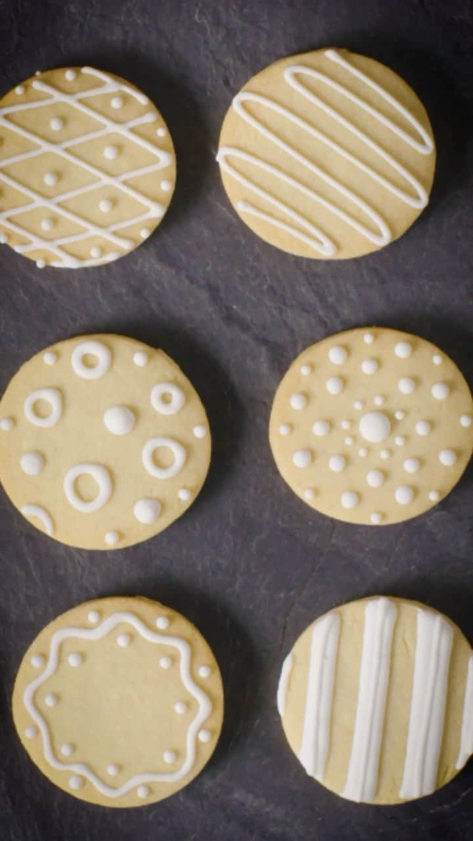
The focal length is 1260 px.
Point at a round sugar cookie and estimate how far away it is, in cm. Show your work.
Pixel: (326, 155)
Edges: (222, 129), (433, 179)
Size in pixels = √((433 − 222)² + (179 − 129)²) = 217 px
Actual size ≈ 6.5 cm
Distance = focal length × actual size / size in pixels = 1260 × 6.5 / 217 = 37.7 cm
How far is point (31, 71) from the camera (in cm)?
38.8
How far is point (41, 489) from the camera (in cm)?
38.1
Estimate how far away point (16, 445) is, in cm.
38.1
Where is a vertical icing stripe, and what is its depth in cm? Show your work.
Pixel: (371, 699)
Edges: (359, 801), (383, 598)
Size in pixels = √((383 − 359)² + (801 − 598)²) = 204 px
Actual size ≈ 6.2 cm
Distance = focal length × actual size / size in pixels = 1260 × 6.2 / 204 = 38.3 cm
